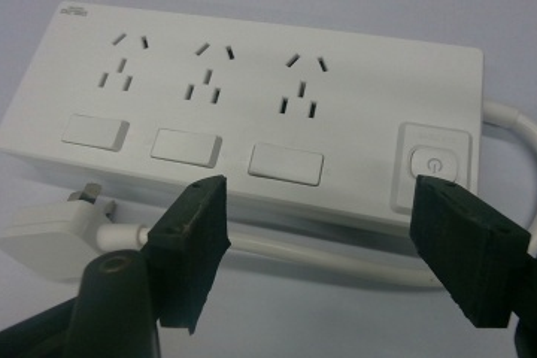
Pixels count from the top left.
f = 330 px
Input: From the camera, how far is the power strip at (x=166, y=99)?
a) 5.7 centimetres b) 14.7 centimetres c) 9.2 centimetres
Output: b
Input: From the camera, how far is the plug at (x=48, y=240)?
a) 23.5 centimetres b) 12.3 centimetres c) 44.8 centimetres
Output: b
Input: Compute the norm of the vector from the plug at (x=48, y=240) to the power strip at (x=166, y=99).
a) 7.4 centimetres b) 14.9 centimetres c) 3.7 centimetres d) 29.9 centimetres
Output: a
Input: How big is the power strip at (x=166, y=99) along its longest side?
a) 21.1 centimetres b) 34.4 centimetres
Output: a
